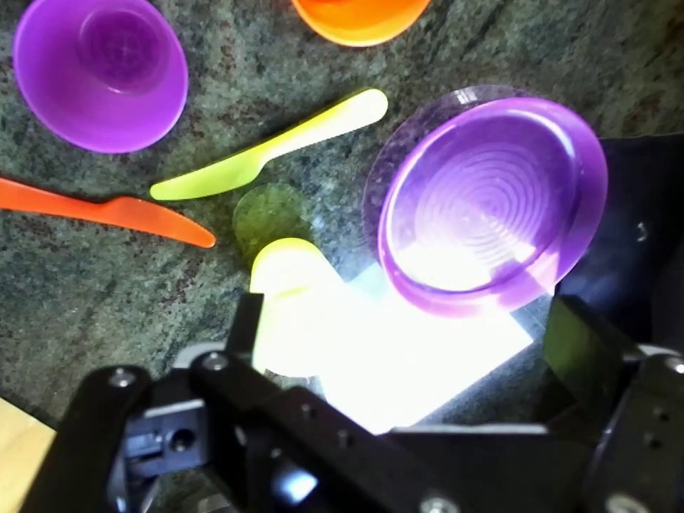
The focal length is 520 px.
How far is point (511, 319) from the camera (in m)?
0.491
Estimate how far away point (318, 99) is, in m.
0.353
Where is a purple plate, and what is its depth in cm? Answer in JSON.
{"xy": [491, 199], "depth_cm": 41.3}
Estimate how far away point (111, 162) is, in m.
0.348
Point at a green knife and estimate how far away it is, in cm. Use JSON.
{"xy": [273, 149], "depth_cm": 36.1}
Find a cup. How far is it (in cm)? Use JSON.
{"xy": [288, 274], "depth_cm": 34.0}
